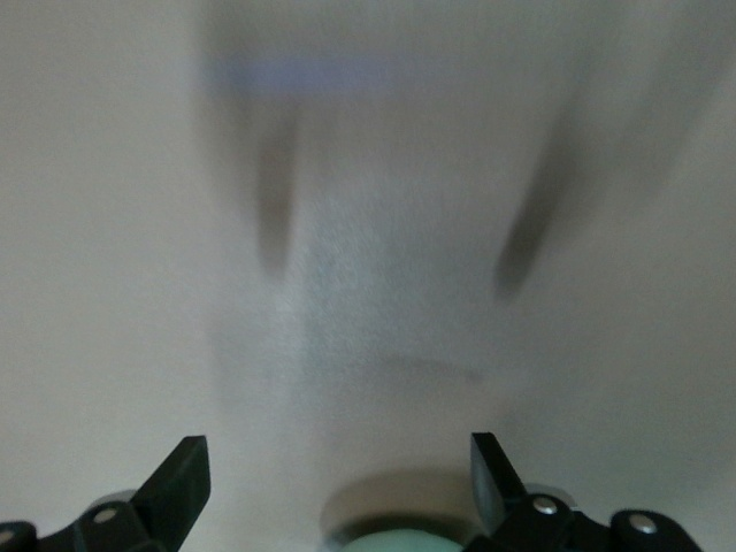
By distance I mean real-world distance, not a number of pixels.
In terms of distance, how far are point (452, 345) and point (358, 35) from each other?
0.415 feet

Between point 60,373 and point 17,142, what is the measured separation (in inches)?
4.77

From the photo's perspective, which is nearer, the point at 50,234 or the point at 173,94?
the point at 173,94

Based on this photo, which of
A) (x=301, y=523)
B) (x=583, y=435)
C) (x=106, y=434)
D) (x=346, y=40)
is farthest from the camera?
(x=301, y=523)

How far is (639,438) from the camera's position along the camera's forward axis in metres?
0.217

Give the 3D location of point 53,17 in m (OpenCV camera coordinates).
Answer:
(-0.098, -0.081, 0.137)

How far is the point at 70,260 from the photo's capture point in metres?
0.186

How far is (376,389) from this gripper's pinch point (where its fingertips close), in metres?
0.052

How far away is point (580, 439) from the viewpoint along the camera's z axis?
22.1cm

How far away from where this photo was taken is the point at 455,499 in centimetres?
25.6

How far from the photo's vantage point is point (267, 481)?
26.1cm

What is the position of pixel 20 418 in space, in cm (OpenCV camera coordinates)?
(-19.6, 7.9, 24.7)

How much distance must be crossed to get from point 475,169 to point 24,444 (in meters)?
0.295

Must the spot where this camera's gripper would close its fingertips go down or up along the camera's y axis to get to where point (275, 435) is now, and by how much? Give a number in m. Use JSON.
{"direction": "down", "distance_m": 0.025}

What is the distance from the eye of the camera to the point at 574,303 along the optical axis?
178 millimetres

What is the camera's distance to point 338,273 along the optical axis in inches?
7.08

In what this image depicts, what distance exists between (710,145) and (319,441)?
21.2cm

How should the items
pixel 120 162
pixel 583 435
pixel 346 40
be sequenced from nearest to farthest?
pixel 346 40 < pixel 120 162 < pixel 583 435

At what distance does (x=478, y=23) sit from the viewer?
0.129 m

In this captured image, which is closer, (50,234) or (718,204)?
(718,204)

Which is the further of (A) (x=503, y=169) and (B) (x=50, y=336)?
(B) (x=50, y=336)

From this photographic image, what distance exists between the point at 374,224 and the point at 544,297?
0.245 feet

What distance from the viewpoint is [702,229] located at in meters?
0.157

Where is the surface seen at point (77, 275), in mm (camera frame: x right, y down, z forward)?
(-127, -1, 191)

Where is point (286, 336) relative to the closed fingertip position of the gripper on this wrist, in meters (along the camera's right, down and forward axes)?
(-0.027, -0.033, 0.036)

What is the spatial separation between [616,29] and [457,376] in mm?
144

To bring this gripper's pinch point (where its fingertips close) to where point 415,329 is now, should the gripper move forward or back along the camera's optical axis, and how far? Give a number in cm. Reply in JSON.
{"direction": "forward", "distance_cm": 2.8}
